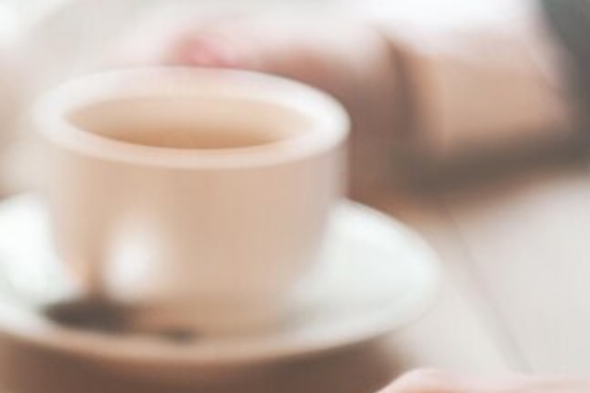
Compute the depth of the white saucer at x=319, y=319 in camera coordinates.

62.6 cm

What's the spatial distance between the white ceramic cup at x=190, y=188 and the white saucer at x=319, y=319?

6.2 cm

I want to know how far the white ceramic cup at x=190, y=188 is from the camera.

59.0 cm

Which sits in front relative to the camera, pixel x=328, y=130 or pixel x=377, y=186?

pixel x=328, y=130

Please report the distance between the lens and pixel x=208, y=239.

59.7 cm

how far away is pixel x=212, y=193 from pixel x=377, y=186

19.0 cm

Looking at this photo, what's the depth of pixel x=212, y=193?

59.1 cm

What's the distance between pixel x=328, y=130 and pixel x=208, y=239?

4.9 cm

